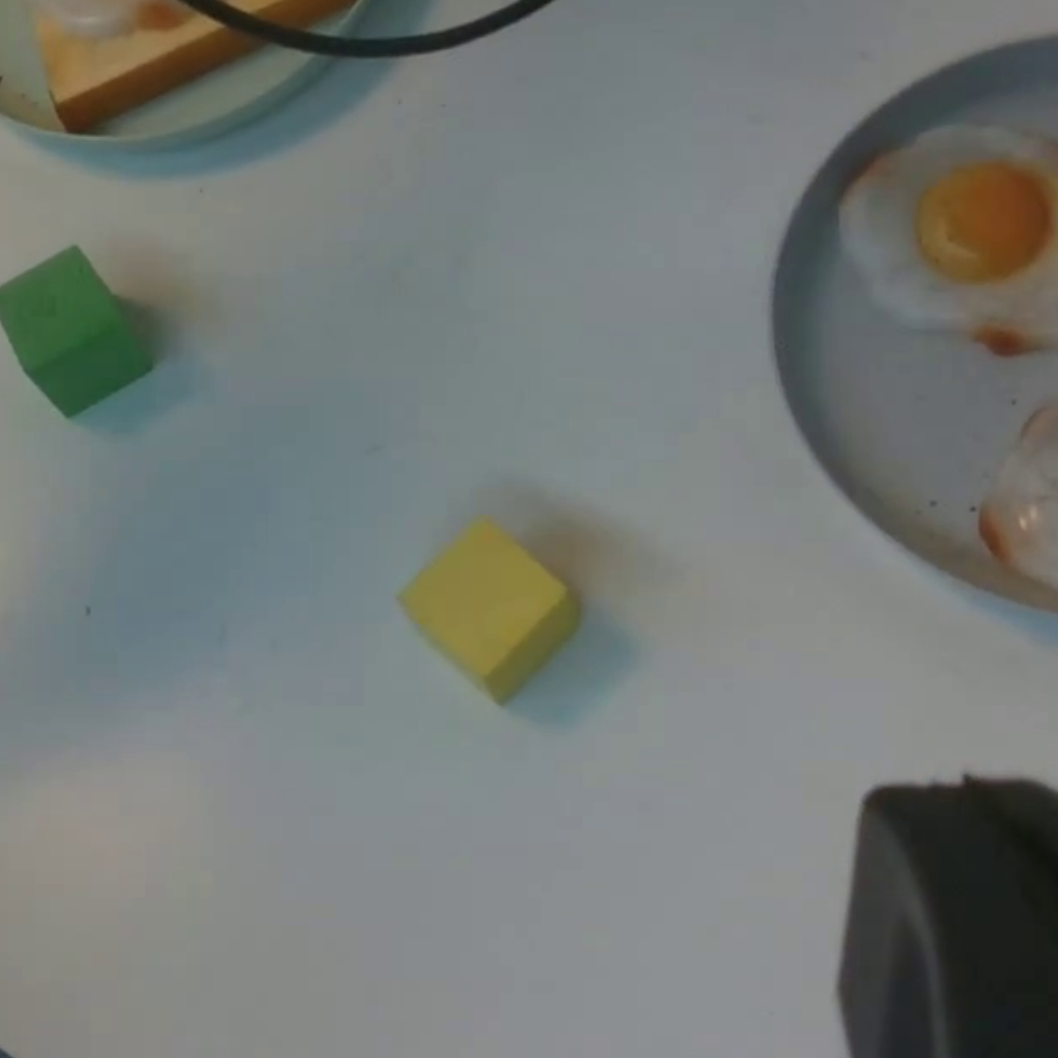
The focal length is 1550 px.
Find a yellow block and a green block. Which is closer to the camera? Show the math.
Yellow block: pixel (489, 602), depth ≈ 43.0 cm
Green block: pixel (69, 329), depth ≈ 48.5 cm
Depths: 43.0 < 48.5
Closer: yellow block
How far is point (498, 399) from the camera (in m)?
0.491
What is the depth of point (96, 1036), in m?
0.449
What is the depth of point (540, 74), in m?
0.530
